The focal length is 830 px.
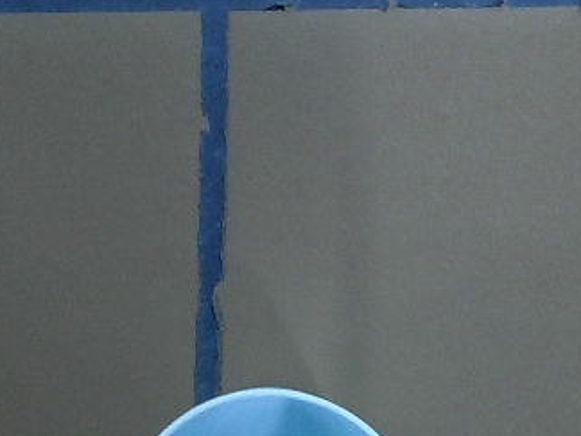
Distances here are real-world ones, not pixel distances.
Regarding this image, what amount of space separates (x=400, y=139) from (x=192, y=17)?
0.275ft

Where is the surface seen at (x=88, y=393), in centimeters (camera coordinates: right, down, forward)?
(-7.1, 6.2, 28.4)

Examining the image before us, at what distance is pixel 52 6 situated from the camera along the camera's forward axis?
29.3cm

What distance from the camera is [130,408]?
0.931 feet

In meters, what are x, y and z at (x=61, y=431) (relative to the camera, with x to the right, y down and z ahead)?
(-0.080, 0.075, 0.283)

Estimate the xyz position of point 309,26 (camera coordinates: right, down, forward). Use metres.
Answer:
(0.006, -0.066, 0.293)

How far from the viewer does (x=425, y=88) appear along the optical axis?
0.29 meters

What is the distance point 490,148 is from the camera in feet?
0.96

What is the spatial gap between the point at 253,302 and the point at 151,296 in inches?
1.41

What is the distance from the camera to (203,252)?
0.944ft

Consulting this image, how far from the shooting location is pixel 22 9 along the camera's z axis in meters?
0.29

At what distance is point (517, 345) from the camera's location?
287 millimetres

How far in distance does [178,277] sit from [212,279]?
0.01 metres

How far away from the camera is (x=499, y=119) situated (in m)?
0.29

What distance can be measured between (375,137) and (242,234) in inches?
2.22

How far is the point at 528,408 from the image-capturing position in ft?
0.94

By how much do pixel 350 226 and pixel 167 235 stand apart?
0.06 meters

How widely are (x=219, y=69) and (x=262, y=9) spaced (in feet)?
0.08
